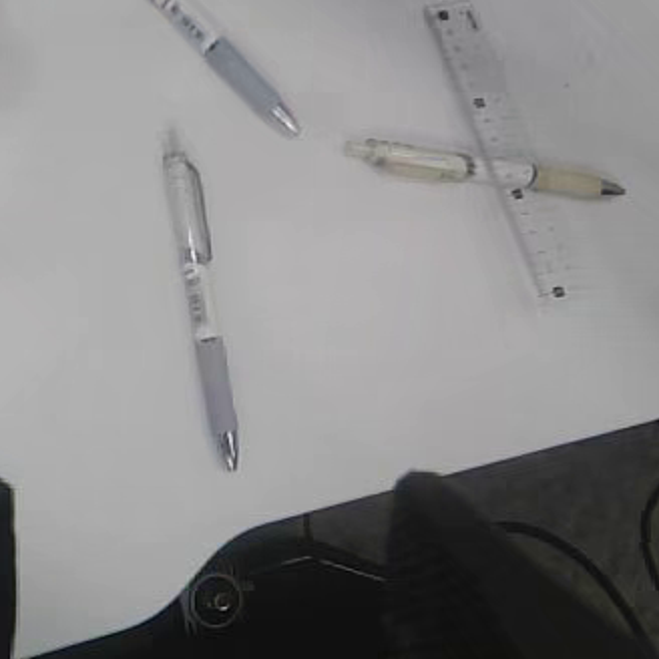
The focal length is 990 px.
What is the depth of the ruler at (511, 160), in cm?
49.0
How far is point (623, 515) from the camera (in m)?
1.507
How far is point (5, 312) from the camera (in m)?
0.401
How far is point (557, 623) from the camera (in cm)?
8.4
